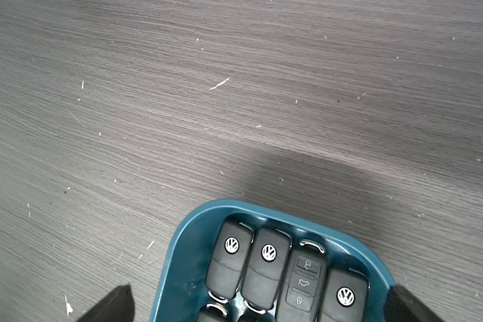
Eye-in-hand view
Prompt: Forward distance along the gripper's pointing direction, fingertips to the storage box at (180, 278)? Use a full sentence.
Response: Counting only the direction the gripper points, the storage box at (180, 278) is ahead of the jaw tips by 8.0 centimetres.

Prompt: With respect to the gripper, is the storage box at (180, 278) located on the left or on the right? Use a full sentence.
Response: Aligning the TCP with the storage box at (180, 278) requires a shift to the left.

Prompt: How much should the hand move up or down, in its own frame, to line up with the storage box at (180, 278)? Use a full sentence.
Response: The up/down move of the end effector in its own frame that lines it up with the storage box at (180, 278) is 9.1 centimetres down.

